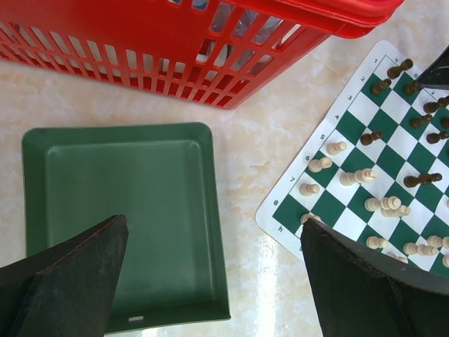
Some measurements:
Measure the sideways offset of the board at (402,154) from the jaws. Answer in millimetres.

266 millimetres to the right

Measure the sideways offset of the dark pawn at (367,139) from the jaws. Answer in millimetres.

208 millimetres to the right

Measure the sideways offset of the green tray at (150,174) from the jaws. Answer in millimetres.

73 millimetres to the left

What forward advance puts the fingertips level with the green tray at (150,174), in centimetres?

approximately 15.8 centimetres

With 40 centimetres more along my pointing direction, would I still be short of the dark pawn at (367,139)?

no

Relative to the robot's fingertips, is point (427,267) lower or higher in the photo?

lower

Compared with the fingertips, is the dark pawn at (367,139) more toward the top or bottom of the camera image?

top

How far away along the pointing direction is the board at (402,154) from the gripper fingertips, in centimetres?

approximately 22.6 centimetres

